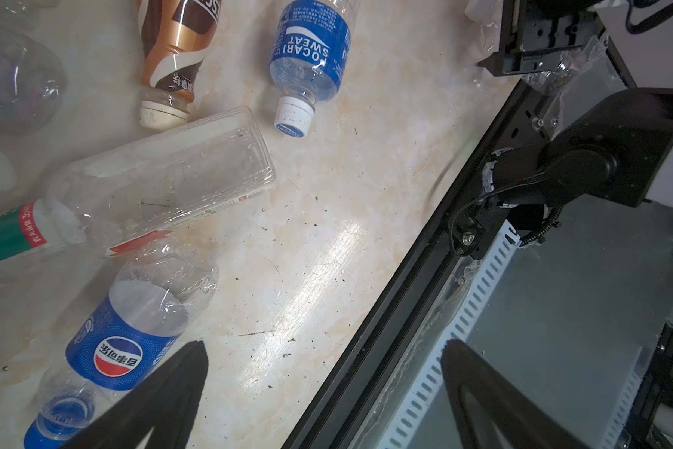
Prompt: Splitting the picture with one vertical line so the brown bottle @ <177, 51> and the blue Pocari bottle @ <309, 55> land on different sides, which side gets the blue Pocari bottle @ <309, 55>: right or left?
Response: Right

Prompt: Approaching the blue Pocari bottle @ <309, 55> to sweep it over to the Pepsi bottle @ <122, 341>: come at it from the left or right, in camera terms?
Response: Right

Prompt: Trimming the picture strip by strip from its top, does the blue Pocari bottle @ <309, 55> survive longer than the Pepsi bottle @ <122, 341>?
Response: No

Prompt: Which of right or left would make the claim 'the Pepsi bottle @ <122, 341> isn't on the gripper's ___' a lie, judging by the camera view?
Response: Left

